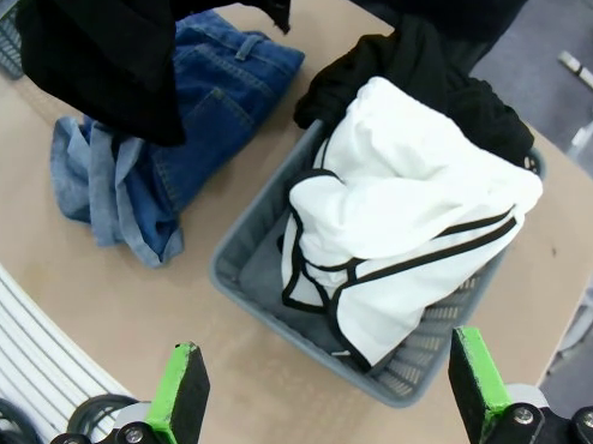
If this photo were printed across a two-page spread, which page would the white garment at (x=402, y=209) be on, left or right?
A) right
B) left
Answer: A) right
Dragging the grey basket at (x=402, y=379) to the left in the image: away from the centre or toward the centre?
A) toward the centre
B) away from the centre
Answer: A) toward the centre
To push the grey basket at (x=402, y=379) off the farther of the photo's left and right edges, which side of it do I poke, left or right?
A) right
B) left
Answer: A) right
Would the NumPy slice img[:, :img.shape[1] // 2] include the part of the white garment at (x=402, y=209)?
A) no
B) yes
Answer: A) no
